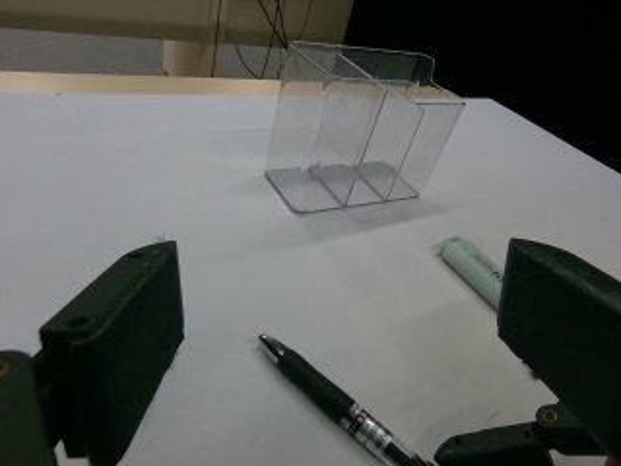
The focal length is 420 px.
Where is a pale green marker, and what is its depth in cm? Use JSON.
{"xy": [460, 255], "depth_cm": 28.7}
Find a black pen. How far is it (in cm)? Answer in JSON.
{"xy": [334, 402], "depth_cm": 18.4}
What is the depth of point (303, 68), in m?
0.26
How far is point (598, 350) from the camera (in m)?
0.07
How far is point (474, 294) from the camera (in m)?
0.28
